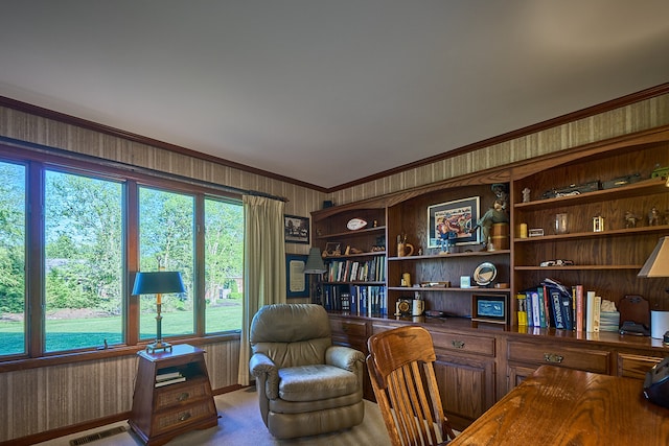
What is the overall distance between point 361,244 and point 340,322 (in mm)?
1038

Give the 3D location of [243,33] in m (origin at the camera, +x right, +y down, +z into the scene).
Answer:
(-0.47, -0.98, 1.83)

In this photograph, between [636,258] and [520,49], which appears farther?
[636,258]

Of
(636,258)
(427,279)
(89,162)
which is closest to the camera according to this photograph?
(636,258)

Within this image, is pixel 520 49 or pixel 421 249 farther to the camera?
pixel 421 249

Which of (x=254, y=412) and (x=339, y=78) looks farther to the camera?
(x=254, y=412)

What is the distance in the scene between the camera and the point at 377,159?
3775mm

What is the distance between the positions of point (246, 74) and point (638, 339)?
288 cm

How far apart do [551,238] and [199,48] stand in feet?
8.91

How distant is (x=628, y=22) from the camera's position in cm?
174

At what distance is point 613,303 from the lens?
2.48 m

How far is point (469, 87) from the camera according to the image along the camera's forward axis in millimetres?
2332

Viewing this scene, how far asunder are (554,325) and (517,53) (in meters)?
1.92

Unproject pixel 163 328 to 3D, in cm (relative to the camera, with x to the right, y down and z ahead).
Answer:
(-161, 100, 333)

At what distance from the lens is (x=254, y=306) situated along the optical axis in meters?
3.84

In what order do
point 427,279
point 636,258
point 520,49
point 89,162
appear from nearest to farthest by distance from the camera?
point 520,49
point 636,258
point 89,162
point 427,279

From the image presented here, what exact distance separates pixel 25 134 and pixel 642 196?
14.7 feet

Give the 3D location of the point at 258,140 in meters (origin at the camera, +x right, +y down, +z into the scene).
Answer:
(-0.70, -0.76, 3.27)

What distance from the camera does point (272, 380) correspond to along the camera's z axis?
2625 mm

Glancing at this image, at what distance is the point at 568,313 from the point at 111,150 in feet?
12.7

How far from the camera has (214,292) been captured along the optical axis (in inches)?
146

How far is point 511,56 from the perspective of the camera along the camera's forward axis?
201cm

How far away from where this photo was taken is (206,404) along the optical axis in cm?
285
